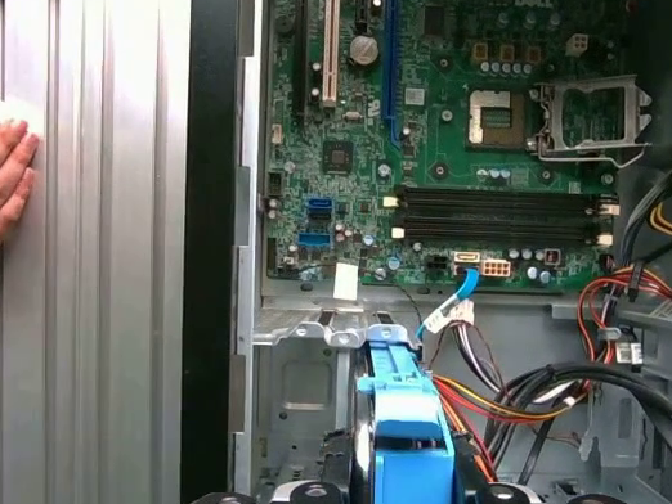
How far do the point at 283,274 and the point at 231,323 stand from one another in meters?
0.15

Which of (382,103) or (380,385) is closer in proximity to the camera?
(380,385)

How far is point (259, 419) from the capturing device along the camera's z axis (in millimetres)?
368

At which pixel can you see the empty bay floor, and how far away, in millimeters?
(294, 401), 372 millimeters

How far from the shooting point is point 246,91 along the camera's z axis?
20.9cm

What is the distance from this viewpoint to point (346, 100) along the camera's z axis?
357mm

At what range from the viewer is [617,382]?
28.0 centimetres

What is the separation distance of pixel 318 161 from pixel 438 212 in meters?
0.09

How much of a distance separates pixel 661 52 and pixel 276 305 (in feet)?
0.99

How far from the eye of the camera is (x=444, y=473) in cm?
13.0

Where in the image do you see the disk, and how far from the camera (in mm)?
(406, 454), 133 mm

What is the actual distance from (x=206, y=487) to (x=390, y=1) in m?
0.32

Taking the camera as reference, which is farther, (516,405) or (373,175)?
(373,175)

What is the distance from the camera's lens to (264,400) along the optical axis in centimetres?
37.0

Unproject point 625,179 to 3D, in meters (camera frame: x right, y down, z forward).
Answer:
(0.209, -0.053, 0.359)

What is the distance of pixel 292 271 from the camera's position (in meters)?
0.36

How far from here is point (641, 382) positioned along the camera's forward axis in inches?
10.65

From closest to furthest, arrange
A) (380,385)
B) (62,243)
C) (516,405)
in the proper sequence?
1. (380,385)
2. (516,405)
3. (62,243)

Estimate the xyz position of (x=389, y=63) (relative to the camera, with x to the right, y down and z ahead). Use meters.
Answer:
(0.037, -0.130, 0.355)
